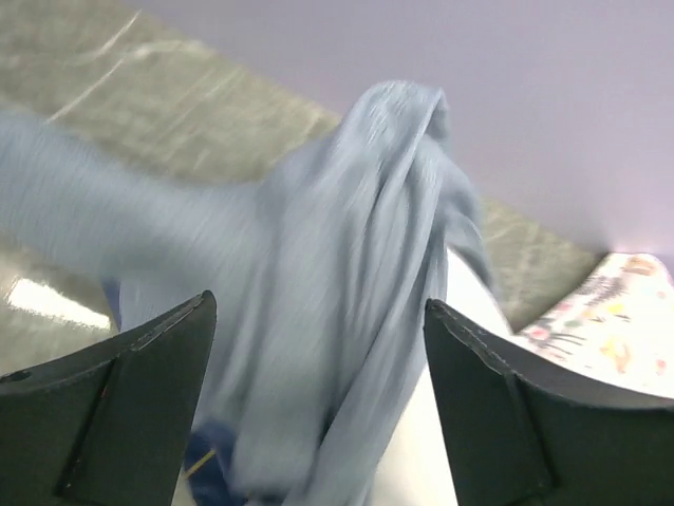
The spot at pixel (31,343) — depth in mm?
approx. 350 millimetres
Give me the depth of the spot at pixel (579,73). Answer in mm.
approx. 430 millimetres
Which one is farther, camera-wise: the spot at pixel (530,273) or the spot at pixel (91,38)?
the spot at pixel (530,273)
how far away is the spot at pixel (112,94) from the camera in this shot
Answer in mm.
approx. 422 millimetres
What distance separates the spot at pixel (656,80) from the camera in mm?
approx. 420 millimetres
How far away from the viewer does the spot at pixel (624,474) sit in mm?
approx. 51 millimetres
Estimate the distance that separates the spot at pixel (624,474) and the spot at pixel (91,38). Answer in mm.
approx. 533 millimetres
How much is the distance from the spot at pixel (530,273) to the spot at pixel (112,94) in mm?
approx. 646 millimetres
